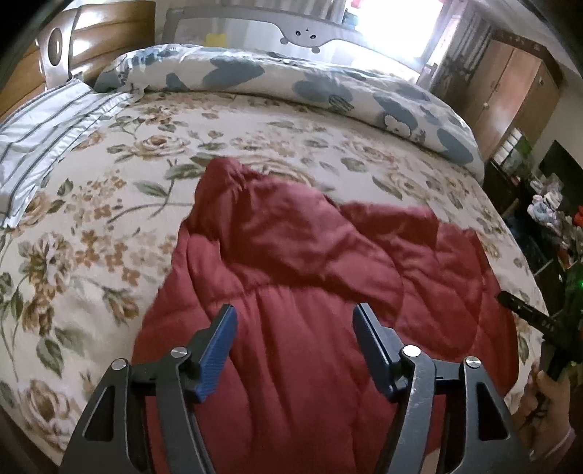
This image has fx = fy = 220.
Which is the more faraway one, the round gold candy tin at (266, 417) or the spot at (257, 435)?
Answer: I can't see the round gold candy tin here.
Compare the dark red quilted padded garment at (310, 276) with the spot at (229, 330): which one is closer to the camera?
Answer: the spot at (229, 330)
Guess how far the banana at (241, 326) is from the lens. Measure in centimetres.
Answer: No banana in view, so I can't say.
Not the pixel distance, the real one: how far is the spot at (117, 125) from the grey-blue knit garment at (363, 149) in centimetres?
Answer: I can't see the grey-blue knit garment here.
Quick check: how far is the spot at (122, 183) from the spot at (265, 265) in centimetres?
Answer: 37.1 centimetres
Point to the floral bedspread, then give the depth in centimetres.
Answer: (109, 218), 28.7 centimetres
